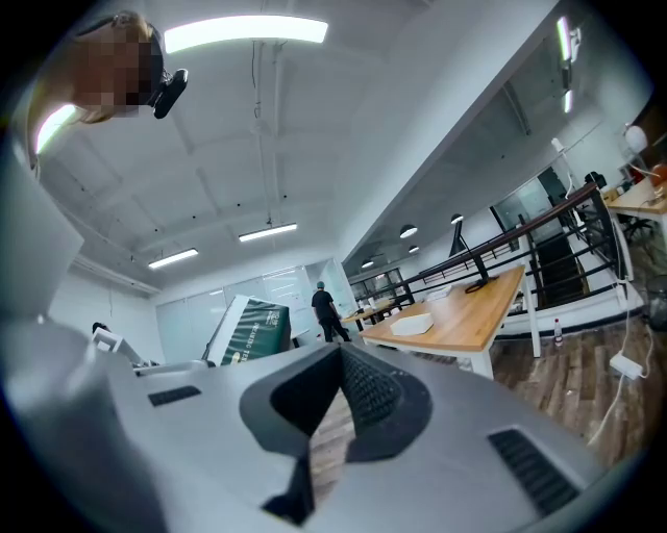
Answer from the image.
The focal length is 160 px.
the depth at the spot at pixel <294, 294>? About 386.2 cm.
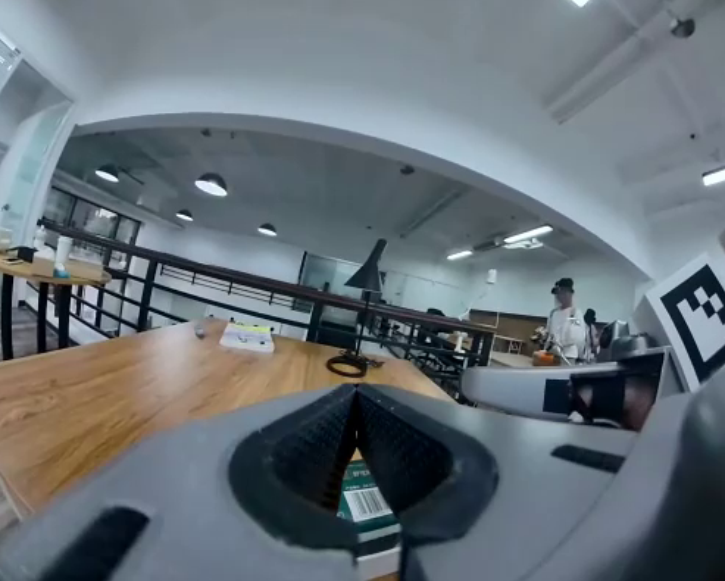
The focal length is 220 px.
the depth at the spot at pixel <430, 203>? About 479.7 cm.
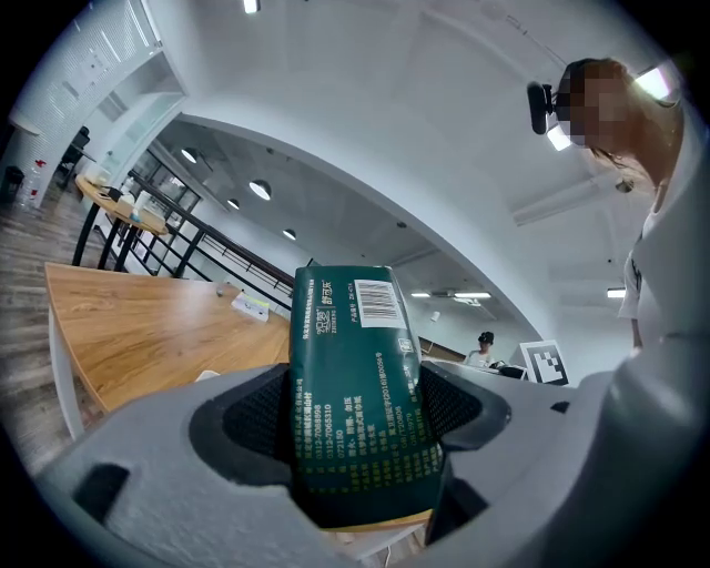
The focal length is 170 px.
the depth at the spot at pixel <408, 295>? About 751.9 cm.
